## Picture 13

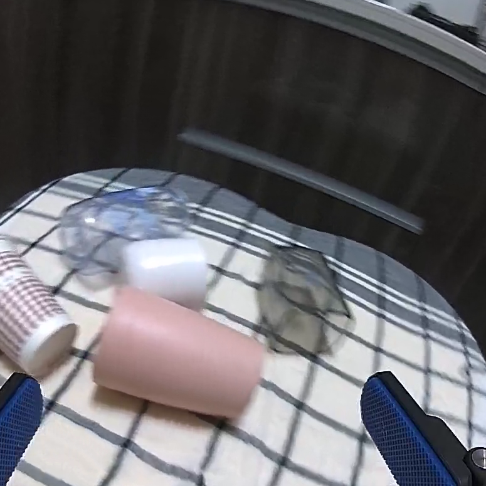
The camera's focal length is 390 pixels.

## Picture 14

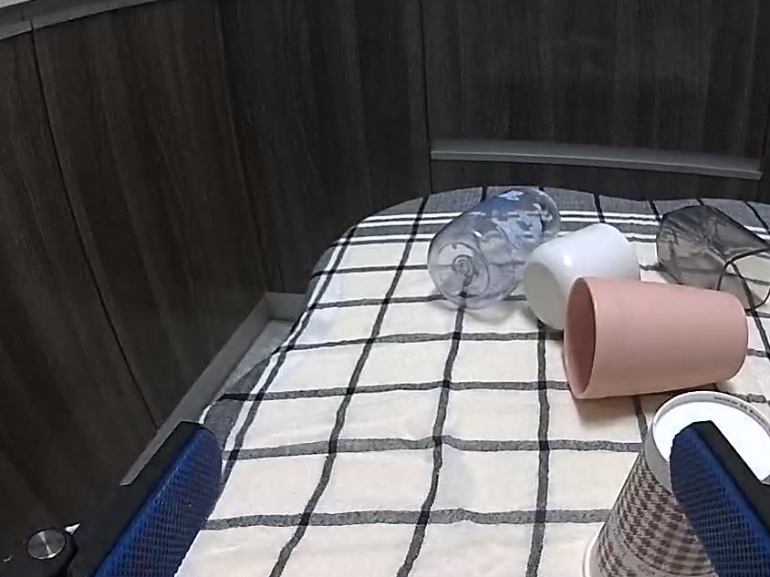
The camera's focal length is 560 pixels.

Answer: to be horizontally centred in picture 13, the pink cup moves right.
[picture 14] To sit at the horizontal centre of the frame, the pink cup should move left.
